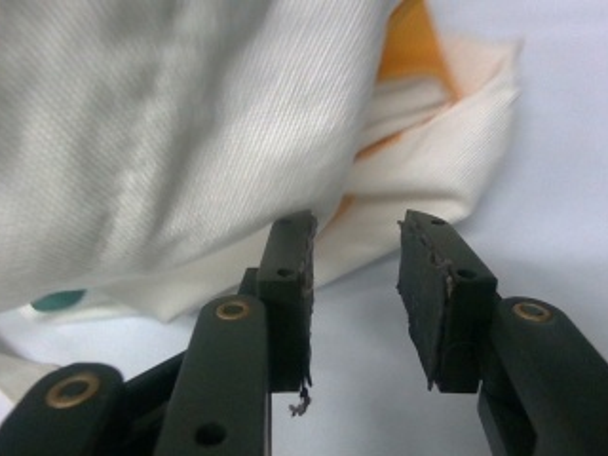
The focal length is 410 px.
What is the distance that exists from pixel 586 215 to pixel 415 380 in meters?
0.084

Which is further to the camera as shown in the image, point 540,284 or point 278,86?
point 540,284

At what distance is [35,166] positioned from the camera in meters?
0.084

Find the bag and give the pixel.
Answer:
[151, 143]

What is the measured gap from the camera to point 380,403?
13.1 centimetres

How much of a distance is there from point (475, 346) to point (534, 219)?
0.310 feet

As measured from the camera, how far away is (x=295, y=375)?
0.250 ft

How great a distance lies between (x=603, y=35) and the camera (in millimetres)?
179

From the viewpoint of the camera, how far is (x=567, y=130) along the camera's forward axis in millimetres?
161

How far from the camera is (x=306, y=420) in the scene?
13.6 centimetres

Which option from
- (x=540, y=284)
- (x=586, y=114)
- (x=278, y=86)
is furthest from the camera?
(x=586, y=114)

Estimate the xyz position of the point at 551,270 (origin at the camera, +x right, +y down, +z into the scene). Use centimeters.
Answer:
(8.4, 1.5, 13.7)

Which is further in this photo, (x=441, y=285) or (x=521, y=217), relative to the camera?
(x=521, y=217)

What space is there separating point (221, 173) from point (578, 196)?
0.415ft

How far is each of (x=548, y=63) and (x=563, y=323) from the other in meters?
0.163

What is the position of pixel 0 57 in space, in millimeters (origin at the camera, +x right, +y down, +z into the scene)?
(-51, -29, 70)

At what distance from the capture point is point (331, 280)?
158 mm

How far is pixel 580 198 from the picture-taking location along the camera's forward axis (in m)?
0.146
